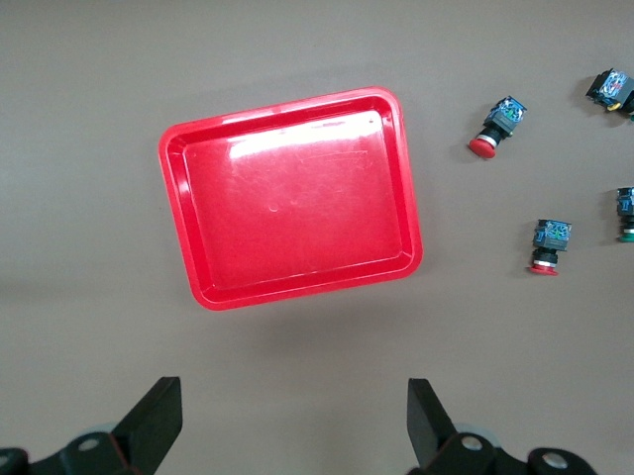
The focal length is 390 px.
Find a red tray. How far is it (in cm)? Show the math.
Location: (294, 198)
Endpoints: (175, 221), (411, 178)
Span in pixels = √((411 - 175)² + (221 - 178)²) = 240 px
Actual span ≈ 32.9 cm
Distance = focal length × actual span / span in pixels = 390 × 32.9 / 240 = 53.5 cm
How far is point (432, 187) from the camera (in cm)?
54.9
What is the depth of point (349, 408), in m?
0.598
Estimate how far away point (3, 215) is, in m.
0.553
